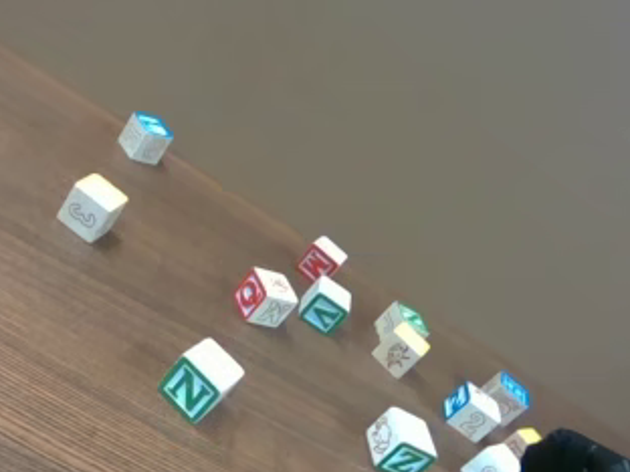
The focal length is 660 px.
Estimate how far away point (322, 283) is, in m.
0.517
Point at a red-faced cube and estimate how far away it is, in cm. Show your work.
Pixel: (265, 295)
Opposite edges: (246, 279), (284, 317)
Apparent span = √((284 - 246)² + (317 - 279)²) = 54 px
Real span ≈ 3.9 cm
Distance from the camera = focal length · real span / apparent span = 660 · 3.9 / 54 = 47.7 cm
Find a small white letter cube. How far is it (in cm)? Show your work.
Pixel: (93, 202)
Opposite edges: (73, 231), (111, 183)
Apparent span = √((111 - 73)² + (231 - 183)²) = 61 px
Real span ≈ 4.0 cm
Distance from the camera = focal length · real span / apparent span = 660 · 4.0 / 61 = 43.3 cm
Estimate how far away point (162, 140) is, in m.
0.561
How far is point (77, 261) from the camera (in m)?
0.409
